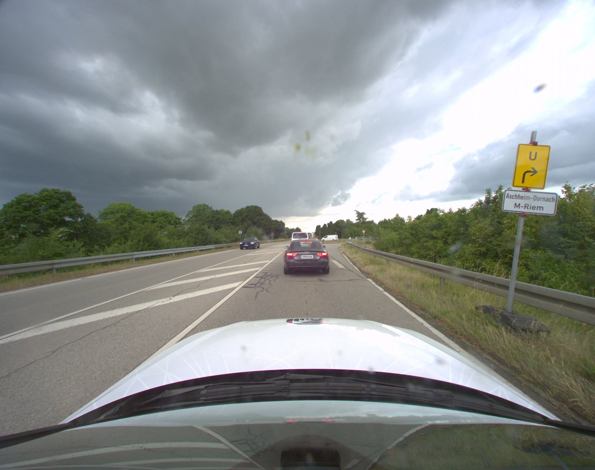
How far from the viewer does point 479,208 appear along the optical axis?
736 inches

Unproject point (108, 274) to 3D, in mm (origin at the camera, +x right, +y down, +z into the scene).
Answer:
(-8427, 1736, 9690)

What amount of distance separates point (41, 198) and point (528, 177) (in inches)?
1733

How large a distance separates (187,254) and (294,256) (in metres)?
17.0

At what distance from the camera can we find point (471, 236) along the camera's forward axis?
17.9 meters

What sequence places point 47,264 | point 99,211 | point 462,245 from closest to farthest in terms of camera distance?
point 47,264
point 462,245
point 99,211

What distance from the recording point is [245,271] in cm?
969

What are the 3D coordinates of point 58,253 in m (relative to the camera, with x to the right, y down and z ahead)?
(-11.45, 0.93, 10.47)

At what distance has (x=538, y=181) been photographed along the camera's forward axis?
128 inches

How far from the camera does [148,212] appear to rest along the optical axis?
53247 mm

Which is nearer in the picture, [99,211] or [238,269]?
[238,269]

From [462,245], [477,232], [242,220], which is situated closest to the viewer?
[477,232]

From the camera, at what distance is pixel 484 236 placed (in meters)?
15.8

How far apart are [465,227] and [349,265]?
50.7ft

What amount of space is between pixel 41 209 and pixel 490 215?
47721 millimetres

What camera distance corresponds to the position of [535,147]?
10.7 ft

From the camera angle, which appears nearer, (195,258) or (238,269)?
(238,269)

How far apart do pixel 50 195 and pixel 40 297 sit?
34.8 meters

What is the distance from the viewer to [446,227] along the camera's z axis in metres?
22.9

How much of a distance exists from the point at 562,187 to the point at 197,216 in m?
80.9

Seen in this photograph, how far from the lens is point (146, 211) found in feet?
175

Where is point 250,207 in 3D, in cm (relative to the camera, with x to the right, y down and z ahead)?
(-1749, -889, 7540)

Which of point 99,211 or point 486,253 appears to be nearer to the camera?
point 486,253
